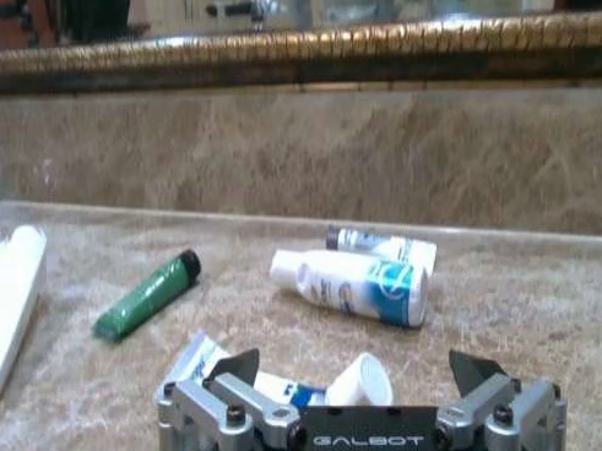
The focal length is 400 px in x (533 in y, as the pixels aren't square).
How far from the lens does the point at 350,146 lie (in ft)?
1.580

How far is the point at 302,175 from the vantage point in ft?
1.677

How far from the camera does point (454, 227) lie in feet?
1.502

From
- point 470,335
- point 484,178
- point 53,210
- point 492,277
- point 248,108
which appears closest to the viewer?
point 470,335

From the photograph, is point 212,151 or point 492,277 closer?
point 492,277

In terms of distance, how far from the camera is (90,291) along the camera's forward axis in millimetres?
426

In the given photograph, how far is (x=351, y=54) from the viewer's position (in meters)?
0.452

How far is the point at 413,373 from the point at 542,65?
28.8 centimetres

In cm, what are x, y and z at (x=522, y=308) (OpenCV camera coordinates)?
(18.6, 5.2, 32.0)

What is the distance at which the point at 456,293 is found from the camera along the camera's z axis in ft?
1.150

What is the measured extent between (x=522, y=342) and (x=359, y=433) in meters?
0.219

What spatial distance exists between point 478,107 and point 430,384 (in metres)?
0.260

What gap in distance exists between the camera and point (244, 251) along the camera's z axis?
18.36 inches

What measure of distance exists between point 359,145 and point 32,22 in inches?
60.42

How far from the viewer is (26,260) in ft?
1.203

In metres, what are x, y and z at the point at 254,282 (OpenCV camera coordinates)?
(-0.046, 0.043, 0.406)

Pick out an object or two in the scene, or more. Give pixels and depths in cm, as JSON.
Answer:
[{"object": "white-and-blue packet", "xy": [307, 384], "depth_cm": 28.1}, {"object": "green stick", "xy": [144, 295], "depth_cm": 36.9}]

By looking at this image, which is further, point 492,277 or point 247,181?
point 247,181
